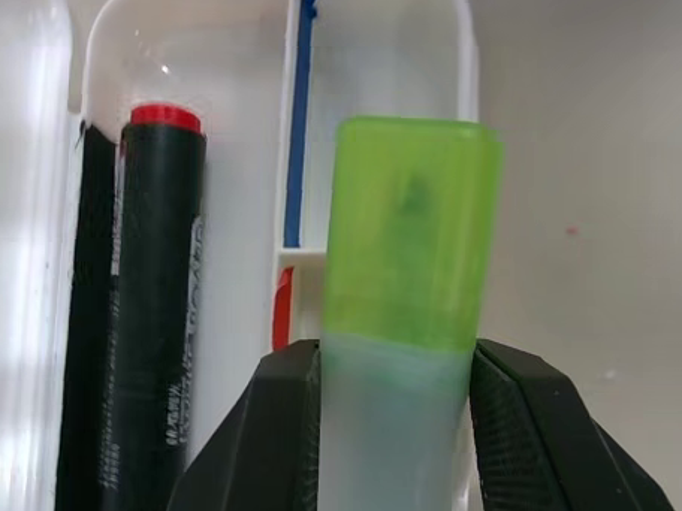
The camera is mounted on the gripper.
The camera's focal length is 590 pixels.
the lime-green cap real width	26mm.
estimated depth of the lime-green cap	93mm.
